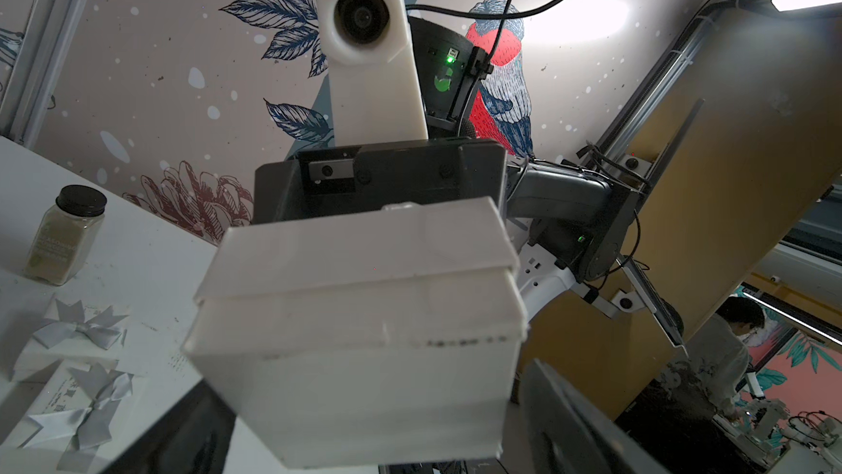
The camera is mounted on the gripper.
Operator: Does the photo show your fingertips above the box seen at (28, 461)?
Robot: Yes
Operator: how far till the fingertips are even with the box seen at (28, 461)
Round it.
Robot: 3 in
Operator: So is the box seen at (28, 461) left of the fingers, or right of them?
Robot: Left
